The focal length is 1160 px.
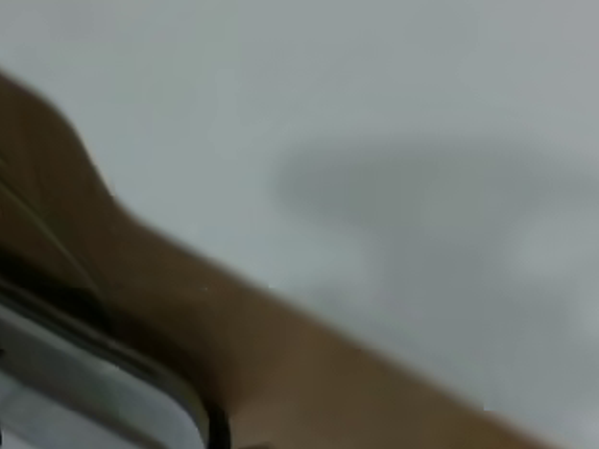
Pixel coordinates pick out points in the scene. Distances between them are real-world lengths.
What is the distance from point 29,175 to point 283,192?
3.033 ft

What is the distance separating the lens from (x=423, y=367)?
1.596 feet

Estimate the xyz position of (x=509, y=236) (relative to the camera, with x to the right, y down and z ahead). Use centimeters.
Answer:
(8.5, 0.5, 47.8)

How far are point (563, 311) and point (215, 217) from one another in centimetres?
14.6

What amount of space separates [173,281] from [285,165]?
0.903 meters

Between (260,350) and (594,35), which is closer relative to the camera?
(594,35)

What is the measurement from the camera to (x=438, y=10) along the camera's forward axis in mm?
468

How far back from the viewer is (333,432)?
4.545 feet

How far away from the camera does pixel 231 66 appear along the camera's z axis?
0.470 meters

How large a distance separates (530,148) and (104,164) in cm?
17.1

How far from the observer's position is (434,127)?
0.473 meters

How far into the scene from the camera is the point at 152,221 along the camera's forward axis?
47.7 centimetres

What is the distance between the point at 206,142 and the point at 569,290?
15.9cm

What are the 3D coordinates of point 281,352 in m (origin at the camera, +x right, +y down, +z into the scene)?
(-0.021, 0.151, 1.372)

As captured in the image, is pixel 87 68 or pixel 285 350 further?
pixel 285 350

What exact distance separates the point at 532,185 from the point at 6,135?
97.1 centimetres

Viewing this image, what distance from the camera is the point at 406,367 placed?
1.598ft

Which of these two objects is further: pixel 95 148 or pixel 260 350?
pixel 260 350

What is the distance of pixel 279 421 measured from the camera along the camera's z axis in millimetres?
1385

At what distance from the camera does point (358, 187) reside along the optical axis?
1.561 feet

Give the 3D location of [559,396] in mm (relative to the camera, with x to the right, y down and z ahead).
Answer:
(106, 71, 486)
